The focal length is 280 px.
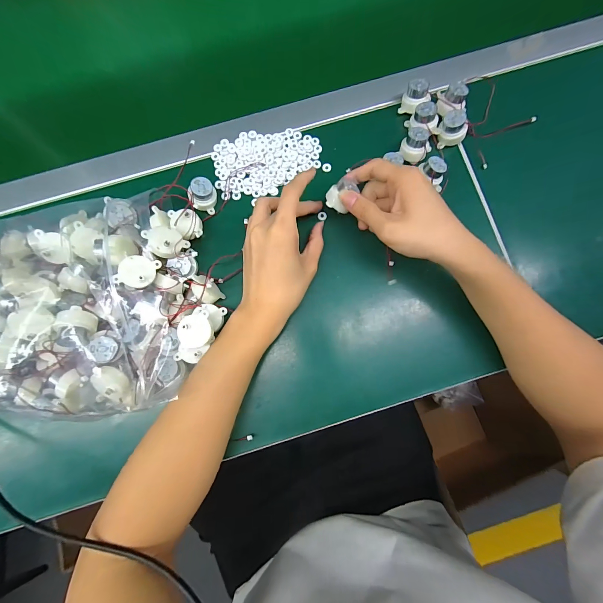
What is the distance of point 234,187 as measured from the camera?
0.339 metres

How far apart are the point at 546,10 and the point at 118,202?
78.8cm

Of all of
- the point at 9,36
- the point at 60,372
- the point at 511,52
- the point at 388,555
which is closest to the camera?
the point at 60,372

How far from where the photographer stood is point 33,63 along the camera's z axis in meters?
0.599

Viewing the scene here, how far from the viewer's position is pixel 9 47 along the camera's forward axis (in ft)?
1.856

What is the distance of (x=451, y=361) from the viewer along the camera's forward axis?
0.317m

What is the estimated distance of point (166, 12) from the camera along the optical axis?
0.652m

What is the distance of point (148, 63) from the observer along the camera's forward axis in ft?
2.262

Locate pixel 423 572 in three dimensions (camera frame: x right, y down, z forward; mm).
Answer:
(116, 258, 268)

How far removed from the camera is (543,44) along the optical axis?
365 millimetres

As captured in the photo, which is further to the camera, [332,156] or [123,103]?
[123,103]

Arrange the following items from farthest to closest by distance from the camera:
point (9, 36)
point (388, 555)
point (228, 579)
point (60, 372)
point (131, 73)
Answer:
point (131, 73)
point (9, 36)
point (228, 579)
point (388, 555)
point (60, 372)

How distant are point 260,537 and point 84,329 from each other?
0.401 metres

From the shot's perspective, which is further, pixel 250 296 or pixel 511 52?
pixel 511 52

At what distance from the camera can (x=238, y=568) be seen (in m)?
0.422

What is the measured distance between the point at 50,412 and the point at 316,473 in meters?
0.353

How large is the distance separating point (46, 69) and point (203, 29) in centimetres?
36.7

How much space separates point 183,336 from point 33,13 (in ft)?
2.509

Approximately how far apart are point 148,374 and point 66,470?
165 mm

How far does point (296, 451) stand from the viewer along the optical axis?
462 mm

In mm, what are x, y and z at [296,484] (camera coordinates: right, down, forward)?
(-8, 288, 445)

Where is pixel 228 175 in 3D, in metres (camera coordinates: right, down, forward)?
(-0.089, -0.153, 0.342)
